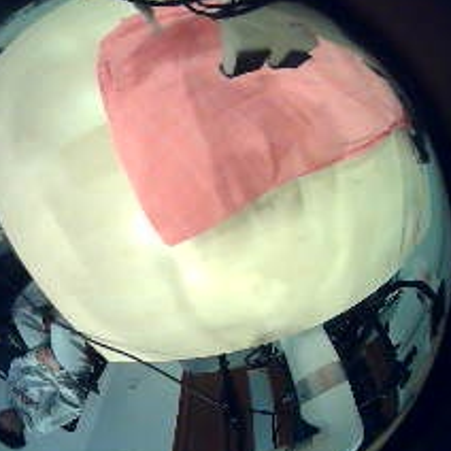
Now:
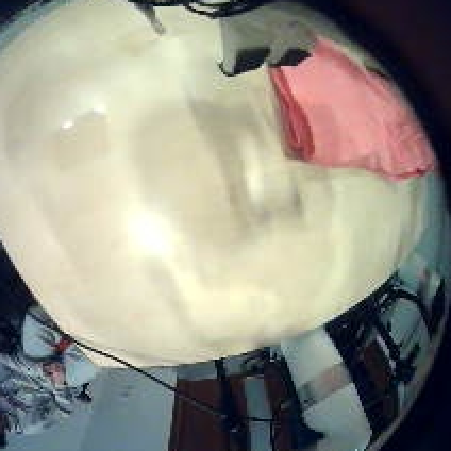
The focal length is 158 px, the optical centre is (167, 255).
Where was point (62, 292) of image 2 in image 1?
[71, 290]
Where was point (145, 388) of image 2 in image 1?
[153, 381]
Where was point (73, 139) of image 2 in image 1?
[77, 140]
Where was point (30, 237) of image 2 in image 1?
[38, 237]
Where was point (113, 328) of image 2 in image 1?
[121, 324]
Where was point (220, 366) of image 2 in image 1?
[223, 359]
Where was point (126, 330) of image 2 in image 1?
[134, 326]
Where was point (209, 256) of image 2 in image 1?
[214, 255]
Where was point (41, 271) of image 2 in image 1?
[50, 269]
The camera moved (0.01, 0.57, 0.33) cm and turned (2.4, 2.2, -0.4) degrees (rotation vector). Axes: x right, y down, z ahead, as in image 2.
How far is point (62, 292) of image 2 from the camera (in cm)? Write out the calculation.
In image 1: (71, 290)
Lens distortion: too large to triangulate
Depth ≈ 20.6 cm
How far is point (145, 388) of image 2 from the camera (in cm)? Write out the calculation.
In image 1: (153, 381)
Lens distortion: too large to triangulate
Depth ≈ 126.5 cm
